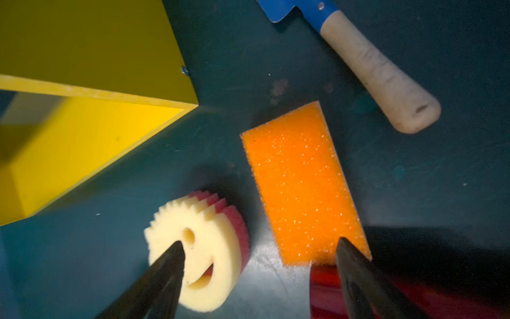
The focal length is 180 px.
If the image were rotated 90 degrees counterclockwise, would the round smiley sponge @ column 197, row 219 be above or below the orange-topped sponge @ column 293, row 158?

Below.

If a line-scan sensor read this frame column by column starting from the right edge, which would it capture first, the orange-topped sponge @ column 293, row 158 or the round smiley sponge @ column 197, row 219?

The orange-topped sponge.

